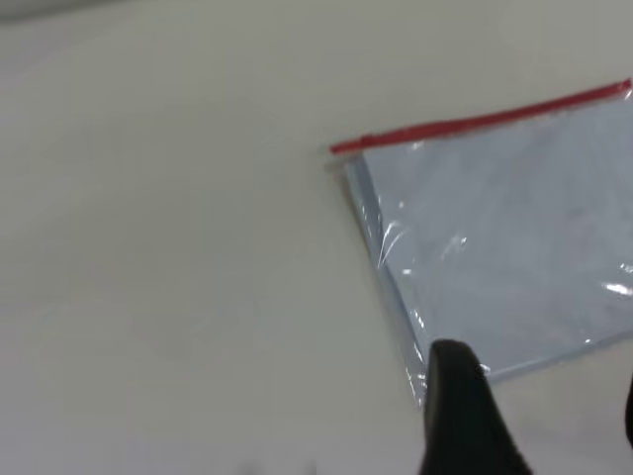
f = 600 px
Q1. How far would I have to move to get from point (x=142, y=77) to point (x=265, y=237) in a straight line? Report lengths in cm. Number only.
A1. 19.9

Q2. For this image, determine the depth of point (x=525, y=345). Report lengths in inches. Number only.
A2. 19.7

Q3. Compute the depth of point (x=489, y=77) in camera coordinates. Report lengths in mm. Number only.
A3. 610

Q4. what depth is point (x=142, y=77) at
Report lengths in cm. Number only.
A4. 57.0

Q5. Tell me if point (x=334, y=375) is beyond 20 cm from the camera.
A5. Yep

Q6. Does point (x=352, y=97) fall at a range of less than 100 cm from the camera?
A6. Yep

